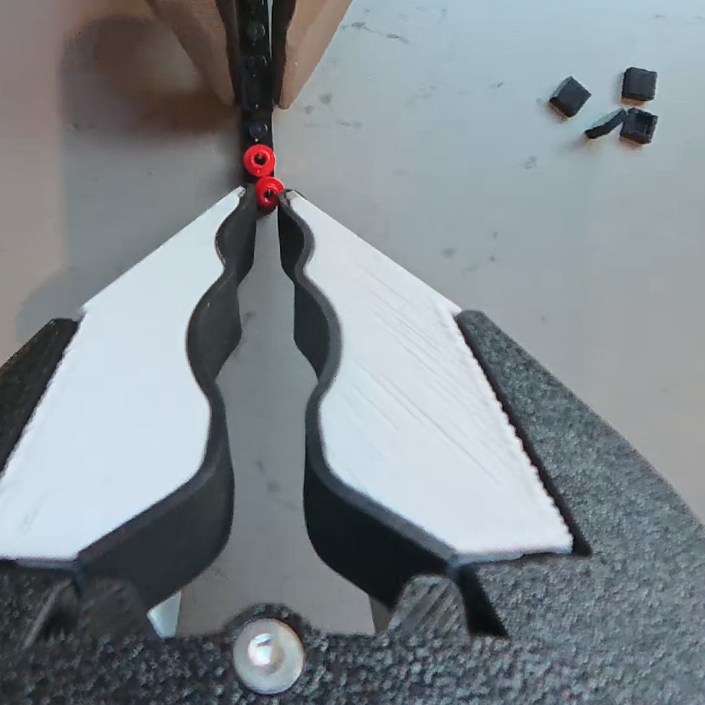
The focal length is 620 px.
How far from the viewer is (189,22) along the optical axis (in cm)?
11.9

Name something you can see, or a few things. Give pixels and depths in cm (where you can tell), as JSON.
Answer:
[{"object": "plate", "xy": [255, 35], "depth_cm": 14.1}, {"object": "red stud", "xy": [268, 192]}]

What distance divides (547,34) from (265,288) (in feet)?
0.345

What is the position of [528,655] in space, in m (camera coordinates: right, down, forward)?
(0.014, 0.024, 0.059)

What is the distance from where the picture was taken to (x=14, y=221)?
140 mm

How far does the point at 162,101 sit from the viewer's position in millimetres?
145

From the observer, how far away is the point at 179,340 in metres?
0.089

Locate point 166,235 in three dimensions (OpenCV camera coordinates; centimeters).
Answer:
(-4.8, -3.1, 15.0)

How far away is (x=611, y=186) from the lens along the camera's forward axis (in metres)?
0.178

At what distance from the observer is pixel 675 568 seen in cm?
7.1

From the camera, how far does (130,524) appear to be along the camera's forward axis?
0.067m

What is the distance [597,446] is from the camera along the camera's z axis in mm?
82

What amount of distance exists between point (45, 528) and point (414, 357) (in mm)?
52
